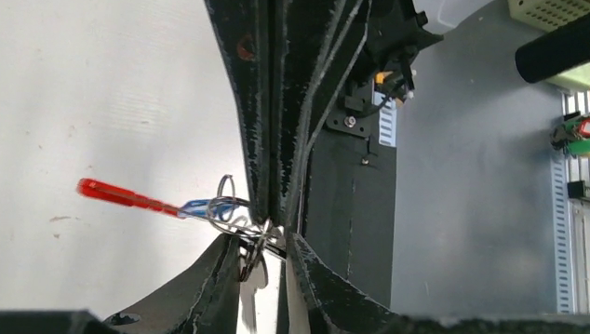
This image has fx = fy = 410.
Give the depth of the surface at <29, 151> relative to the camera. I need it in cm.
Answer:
36.3 cm
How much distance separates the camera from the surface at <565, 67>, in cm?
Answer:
69.5 cm
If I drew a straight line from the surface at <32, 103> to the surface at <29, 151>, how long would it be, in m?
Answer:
0.047 m
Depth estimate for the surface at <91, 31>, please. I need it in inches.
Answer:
16.3 in
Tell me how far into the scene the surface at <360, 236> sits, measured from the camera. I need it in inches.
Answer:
20.2 in
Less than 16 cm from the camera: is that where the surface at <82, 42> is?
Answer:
nope
